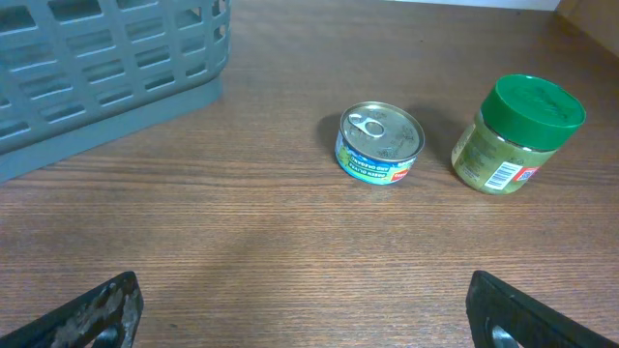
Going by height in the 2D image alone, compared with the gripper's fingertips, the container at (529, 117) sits higher.
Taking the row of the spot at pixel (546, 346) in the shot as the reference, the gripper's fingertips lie above it.
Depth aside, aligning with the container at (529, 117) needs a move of 16.0 centimetres right and 1.4 centimetres up.
